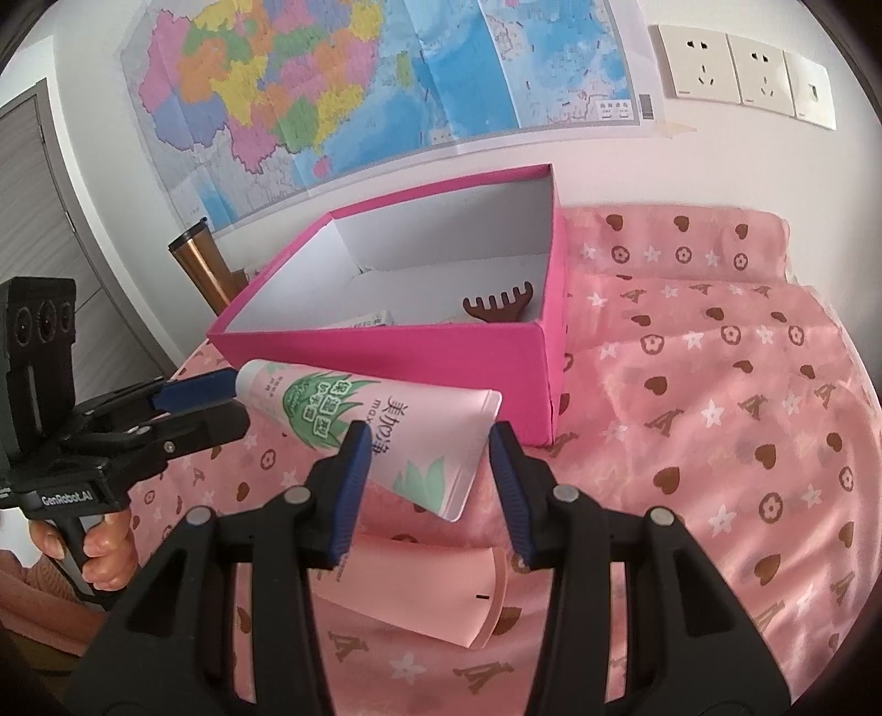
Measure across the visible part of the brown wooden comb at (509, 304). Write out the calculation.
Physical size ≈ 5.8 cm
Edges: (470, 315), (532, 298)
Size in the image = √((532 − 470)² + (315 − 298)²) = 64 px
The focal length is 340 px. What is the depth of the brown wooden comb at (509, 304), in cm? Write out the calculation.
Depth = focal length × physical size / size in the image = 340 × 5.8 / 64 = 30.8 cm
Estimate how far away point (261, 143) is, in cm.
41.7
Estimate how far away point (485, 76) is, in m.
0.268
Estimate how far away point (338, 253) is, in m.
0.437
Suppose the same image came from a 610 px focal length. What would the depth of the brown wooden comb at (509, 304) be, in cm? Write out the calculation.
Depth = focal length × physical size / size in the image = 610 × 5.8 / 64 = 55.3 cm
